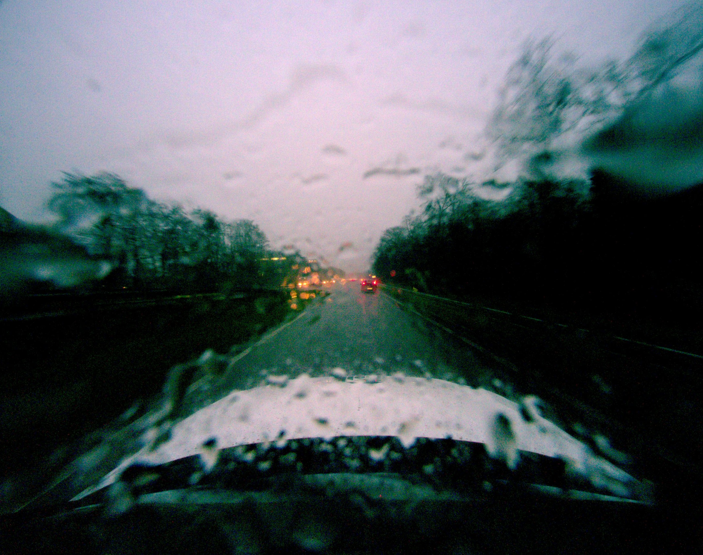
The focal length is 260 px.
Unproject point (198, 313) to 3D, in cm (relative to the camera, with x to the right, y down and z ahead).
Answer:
(-685, 161, 1145)

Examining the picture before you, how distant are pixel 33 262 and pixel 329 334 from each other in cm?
5290

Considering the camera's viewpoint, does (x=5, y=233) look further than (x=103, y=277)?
No

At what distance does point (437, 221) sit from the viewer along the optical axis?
37.5 meters

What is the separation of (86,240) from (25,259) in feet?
22.7

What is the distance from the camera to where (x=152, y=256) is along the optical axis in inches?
1788

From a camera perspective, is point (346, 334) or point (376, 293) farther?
point (376, 293)

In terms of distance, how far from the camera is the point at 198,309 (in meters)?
12.0

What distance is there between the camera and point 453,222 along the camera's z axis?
2853 cm

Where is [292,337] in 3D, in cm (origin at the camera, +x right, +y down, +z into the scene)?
(-172, 162, 703)

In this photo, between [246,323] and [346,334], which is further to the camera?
[246,323]

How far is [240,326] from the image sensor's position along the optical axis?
360 inches

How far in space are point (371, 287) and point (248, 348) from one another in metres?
21.7

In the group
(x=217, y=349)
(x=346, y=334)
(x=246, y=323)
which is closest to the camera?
(x=217, y=349)

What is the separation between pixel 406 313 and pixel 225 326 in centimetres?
936

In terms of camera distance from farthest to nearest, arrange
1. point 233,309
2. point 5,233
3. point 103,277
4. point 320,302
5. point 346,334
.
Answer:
point 103,277 → point 5,233 → point 320,302 → point 233,309 → point 346,334

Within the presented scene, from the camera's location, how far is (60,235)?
42.5 m

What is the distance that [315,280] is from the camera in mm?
58291

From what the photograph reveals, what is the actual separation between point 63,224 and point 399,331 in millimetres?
61437

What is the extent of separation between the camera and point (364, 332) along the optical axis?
726 cm

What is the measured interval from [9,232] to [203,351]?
1821 inches

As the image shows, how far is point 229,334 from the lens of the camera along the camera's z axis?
737cm

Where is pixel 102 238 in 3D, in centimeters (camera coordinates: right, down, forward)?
(-3802, -560, 3933)
